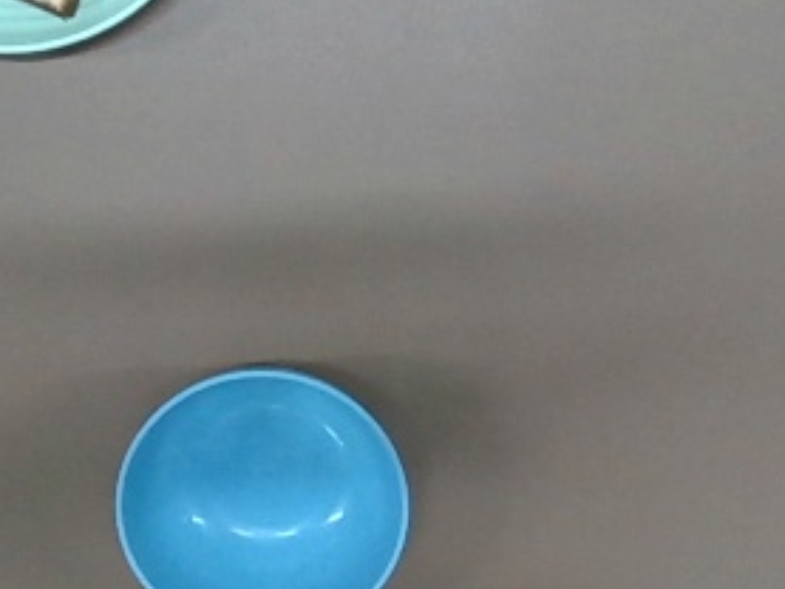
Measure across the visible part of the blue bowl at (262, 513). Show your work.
Real size ≈ 13.6 cm
Edges: (117, 505), (406, 505)
Size in pixels = 406 - 117 = 289 px
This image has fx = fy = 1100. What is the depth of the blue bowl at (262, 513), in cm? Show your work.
Depth = focal length × real size / size in pixels = 1100 × 13.6 / 289 = 51.8 cm
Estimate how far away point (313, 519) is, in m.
0.55
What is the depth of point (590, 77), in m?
0.51
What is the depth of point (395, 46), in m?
0.50
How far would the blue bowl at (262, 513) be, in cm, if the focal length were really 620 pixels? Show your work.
Depth = focal length × real size / size in pixels = 620 × 13.6 / 289 = 29.2 cm
